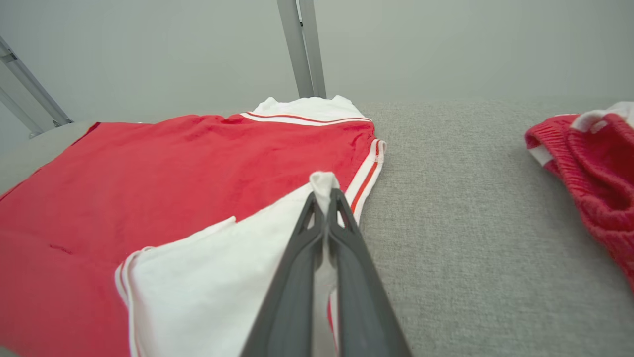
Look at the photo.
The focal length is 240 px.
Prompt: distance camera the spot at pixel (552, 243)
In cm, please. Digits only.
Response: 13.5

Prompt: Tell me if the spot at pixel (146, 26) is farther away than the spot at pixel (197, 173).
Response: yes

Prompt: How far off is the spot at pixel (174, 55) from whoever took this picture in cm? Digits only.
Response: 63.9

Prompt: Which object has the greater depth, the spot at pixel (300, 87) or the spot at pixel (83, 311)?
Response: spot at pixel (300, 87)

